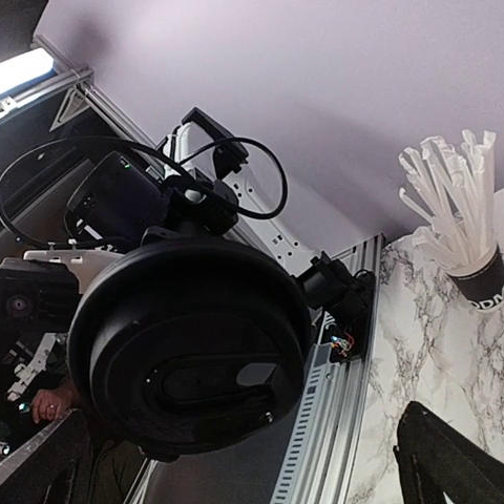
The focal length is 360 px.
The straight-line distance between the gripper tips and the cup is 40.2 cm.
